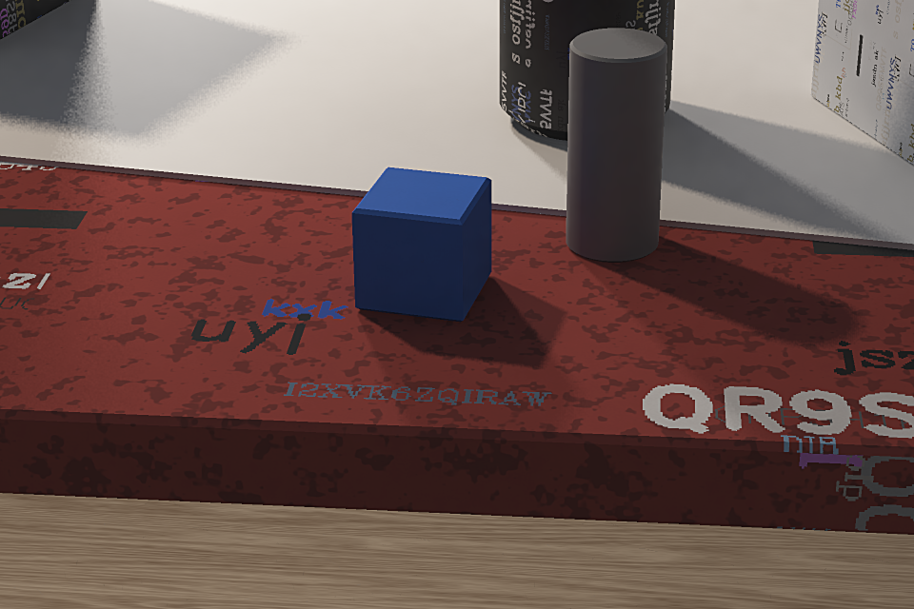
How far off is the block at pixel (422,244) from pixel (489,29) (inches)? 10.1 in
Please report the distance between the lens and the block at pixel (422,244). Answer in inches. 21.9 in
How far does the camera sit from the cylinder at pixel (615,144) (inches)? 22.9 in
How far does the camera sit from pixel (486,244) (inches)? 22.9 in
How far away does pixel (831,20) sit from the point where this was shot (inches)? 27.4 in
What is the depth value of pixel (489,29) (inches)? 31.2 in
